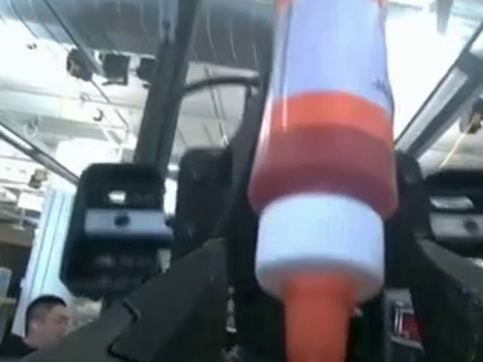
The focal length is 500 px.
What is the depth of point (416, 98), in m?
3.094
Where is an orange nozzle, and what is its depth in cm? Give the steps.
Pixel: (318, 293)
Edges: (285, 342), (345, 342)
Size in pixels = 345 - 285 = 60 px
True size: about 1.3 cm
Distance from the camera = focal length * true size / size in pixels = 500 * 1.3 / 60 = 10.8 cm
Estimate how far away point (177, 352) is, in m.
0.073
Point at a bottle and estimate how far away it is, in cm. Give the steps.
Pixel: (322, 184)
Edges: (250, 181), (394, 176)
Size in pixels = sqrt((394 - 250)^2 + (181 - 176)^2) = 144 px
True size: about 3.5 cm
Distance from the camera = focal length * true size / size in pixels = 500 * 3.5 / 144 = 12.2 cm
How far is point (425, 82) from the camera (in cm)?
295.6
